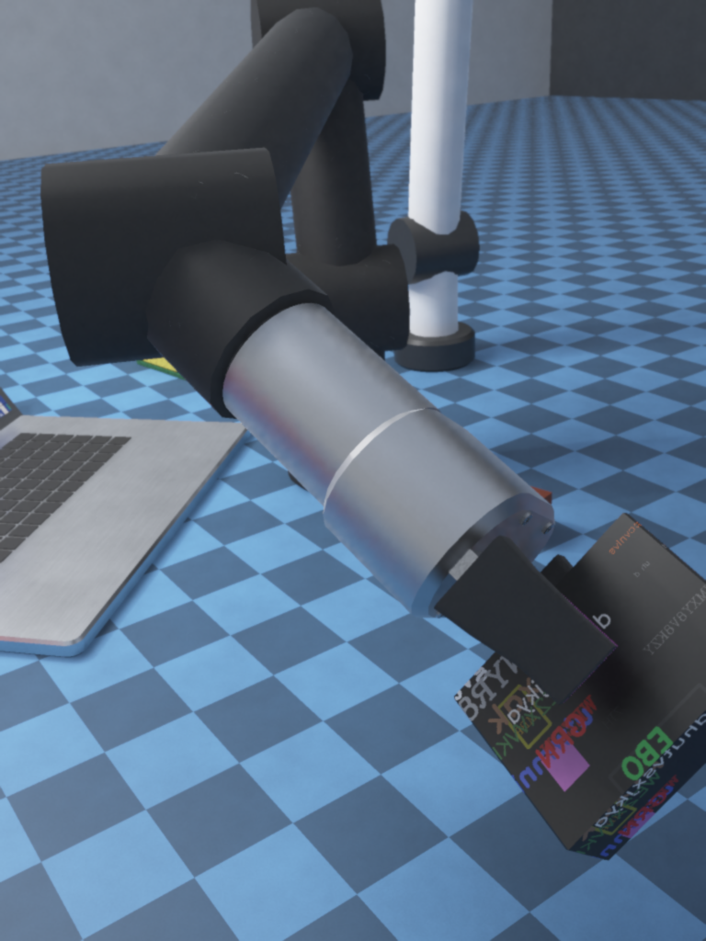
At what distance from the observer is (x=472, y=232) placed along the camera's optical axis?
3.264 feet

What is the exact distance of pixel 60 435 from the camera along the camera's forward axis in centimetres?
88.9

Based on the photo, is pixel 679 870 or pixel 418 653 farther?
pixel 418 653

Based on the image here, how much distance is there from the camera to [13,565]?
2.211 feet

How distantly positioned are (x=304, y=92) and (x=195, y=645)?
1.100ft

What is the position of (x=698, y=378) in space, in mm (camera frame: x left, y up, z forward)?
(-350, 94, 976)

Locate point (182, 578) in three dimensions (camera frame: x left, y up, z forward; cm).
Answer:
(11.9, -7.5, 67.0)

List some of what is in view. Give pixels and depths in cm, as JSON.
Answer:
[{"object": "box", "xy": [619, 709], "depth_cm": 29.2}]

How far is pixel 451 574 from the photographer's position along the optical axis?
29.2cm

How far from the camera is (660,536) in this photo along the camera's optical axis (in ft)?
2.262

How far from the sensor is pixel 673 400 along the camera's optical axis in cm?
92.5

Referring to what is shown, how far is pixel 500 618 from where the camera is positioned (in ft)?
0.925

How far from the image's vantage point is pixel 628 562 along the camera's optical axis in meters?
0.310

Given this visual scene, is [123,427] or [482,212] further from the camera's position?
[482,212]

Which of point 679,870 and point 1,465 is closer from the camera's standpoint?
point 679,870

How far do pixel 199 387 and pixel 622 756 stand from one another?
0.201m

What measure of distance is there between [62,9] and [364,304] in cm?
283.9

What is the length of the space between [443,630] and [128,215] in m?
0.335
